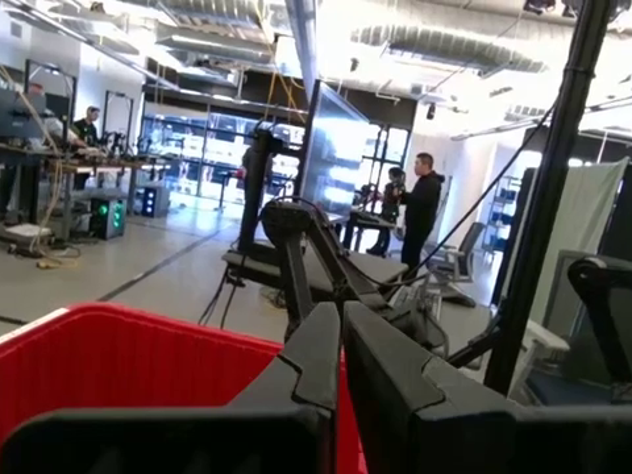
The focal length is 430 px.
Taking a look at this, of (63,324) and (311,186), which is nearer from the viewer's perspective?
(63,324)

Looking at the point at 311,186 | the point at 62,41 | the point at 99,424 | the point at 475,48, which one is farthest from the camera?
the point at 62,41

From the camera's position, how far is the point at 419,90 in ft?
18.797

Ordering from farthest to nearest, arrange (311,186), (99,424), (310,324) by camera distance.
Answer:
(311,186)
(310,324)
(99,424)

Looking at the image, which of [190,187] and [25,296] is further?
[190,187]

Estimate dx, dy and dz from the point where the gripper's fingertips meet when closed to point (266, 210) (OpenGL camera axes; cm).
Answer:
(-10.1, 7.2, -70.4)

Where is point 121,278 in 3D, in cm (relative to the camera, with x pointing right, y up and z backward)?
(-175.2, -37.4, -376.0)

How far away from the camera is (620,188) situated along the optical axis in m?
3.360

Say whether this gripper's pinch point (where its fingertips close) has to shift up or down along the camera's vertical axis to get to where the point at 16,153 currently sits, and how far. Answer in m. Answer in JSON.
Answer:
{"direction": "up", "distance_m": 0.831}

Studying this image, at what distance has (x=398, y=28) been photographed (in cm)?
448.3

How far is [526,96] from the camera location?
216.87 inches

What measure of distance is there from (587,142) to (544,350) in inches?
188.97

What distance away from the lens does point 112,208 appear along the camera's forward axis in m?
5.037

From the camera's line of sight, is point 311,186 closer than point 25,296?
Yes

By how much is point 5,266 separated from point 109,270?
0.822 m

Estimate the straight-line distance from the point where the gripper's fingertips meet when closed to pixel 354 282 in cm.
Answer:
60.5

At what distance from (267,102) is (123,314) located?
223.17 inches

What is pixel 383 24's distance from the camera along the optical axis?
4480mm

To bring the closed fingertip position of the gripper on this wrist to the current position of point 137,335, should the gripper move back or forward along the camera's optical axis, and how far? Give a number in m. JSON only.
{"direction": "forward", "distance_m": 0.486}

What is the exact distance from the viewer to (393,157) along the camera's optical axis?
586.1cm

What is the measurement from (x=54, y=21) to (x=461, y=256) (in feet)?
19.477

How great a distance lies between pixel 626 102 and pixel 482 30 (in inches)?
68.55

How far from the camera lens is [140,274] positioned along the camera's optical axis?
391.8cm

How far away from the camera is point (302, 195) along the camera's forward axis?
4.229 ft

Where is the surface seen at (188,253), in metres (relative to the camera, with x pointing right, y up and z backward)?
(-1.476, -0.191, -4.886)

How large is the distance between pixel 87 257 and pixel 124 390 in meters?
4.013

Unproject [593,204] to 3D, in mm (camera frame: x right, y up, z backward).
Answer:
(2187, 254, -3440)
